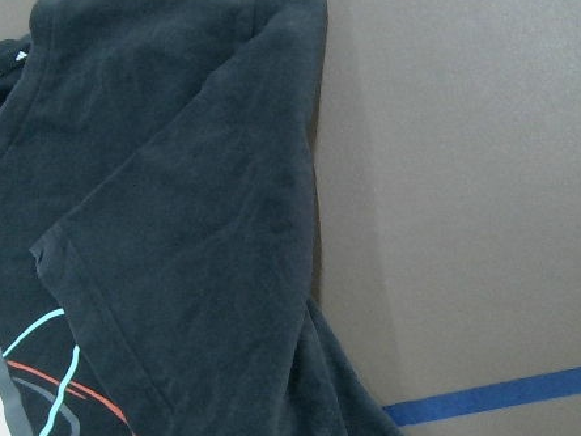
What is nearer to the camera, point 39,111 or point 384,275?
point 384,275

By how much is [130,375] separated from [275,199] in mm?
115

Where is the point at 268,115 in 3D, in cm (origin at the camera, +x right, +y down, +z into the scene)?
(-1.0, -4.9, 29.5)

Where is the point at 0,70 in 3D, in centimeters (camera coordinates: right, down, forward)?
(-16.9, -8.7, 37.0)

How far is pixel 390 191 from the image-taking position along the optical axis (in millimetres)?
276

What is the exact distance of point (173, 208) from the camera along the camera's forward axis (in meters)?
0.31

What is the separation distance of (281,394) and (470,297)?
0.09 m

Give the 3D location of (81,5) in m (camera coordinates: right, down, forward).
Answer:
(-0.117, -0.120, 0.355)

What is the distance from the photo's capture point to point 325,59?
1.006 ft

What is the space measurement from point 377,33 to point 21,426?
274 millimetres

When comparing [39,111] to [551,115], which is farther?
[39,111]

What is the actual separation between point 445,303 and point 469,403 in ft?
0.14

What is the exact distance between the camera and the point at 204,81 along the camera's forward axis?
319 millimetres

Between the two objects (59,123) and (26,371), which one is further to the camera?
(59,123)

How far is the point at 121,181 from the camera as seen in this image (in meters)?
0.33

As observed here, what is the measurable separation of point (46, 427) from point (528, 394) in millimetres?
240

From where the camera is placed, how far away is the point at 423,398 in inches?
9.84

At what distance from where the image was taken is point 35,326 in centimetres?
33.8

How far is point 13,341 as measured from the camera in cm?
34.2

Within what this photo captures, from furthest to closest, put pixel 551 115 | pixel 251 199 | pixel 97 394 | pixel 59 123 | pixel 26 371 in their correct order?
pixel 59 123
pixel 26 371
pixel 97 394
pixel 251 199
pixel 551 115

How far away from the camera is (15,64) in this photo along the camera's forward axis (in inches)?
14.50

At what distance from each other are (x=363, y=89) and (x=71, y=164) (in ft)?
0.56

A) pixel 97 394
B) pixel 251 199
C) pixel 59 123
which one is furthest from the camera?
pixel 59 123
